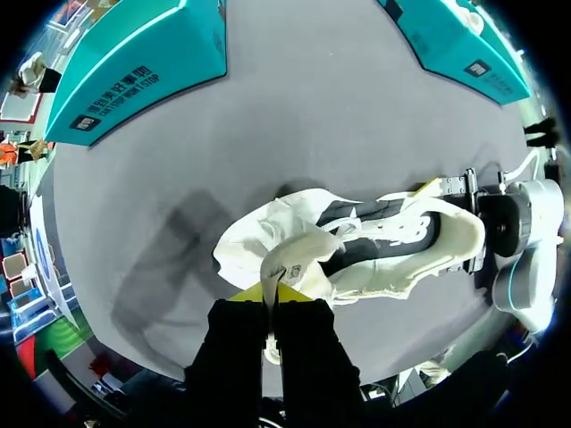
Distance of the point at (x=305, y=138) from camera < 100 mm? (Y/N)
N

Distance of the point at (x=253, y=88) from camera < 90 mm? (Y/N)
N

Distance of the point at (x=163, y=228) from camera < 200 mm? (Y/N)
N

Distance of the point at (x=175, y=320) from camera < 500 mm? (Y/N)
Y

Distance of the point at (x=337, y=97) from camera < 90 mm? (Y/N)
N

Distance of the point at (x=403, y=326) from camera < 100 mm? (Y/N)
N

